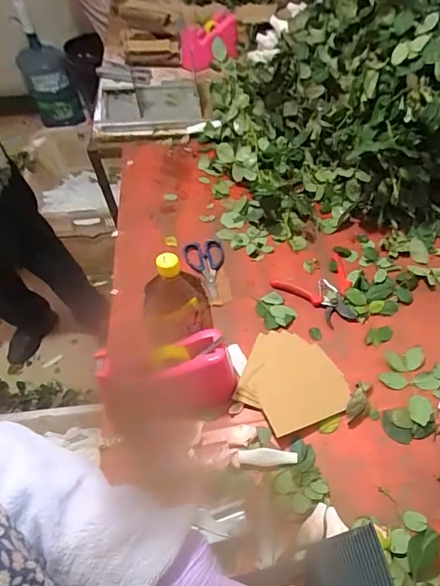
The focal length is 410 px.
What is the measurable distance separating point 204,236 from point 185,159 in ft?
0.960

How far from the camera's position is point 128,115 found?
127.3 centimetres

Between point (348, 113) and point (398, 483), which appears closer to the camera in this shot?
point (398, 483)

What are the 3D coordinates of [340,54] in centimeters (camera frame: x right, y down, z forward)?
(28.4, -51.1, 101.3)

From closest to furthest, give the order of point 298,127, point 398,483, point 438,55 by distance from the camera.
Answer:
point 398,483, point 438,55, point 298,127

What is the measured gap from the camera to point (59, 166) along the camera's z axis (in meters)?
2.138

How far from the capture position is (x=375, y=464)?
54.0 cm

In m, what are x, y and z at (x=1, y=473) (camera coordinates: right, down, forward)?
(-0.172, 0.150, 0.341)

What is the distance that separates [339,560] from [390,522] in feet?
0.758

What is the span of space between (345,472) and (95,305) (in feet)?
4.073

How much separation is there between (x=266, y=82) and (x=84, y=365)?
111.3 cm

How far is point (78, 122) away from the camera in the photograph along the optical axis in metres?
2.709

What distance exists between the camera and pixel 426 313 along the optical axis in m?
0.724

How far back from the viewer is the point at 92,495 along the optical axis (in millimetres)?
335

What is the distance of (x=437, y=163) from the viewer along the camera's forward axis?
82.7 cm

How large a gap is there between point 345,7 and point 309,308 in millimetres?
675

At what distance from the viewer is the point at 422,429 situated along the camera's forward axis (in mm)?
562

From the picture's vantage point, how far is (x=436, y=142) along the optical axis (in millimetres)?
794

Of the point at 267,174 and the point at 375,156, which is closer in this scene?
the point at 375,156

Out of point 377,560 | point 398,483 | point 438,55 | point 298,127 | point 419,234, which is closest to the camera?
point 377,560

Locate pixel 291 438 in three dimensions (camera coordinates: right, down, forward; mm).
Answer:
(109, 222, 580)

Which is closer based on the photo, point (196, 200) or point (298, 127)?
point (196, 200)

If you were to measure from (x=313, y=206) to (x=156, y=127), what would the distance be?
48.4cm
